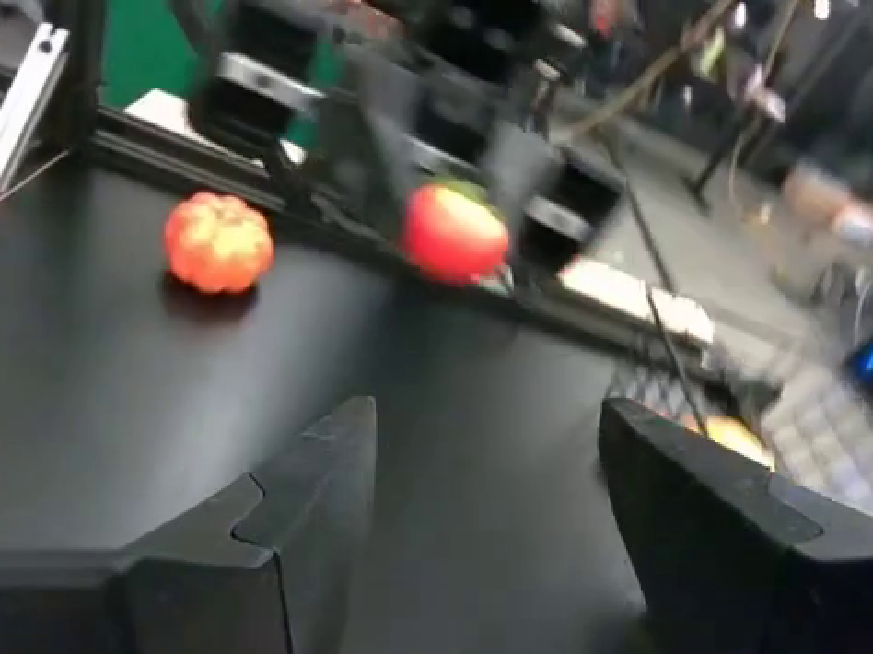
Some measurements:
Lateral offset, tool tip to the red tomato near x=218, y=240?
left 182 millimeters
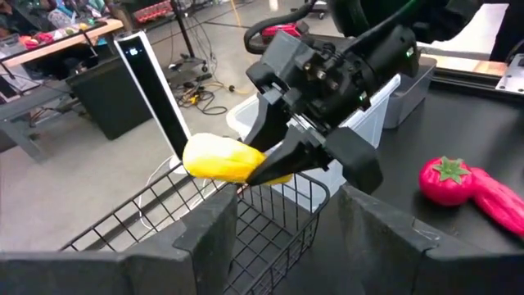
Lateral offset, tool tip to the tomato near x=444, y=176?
right 243 millimeters
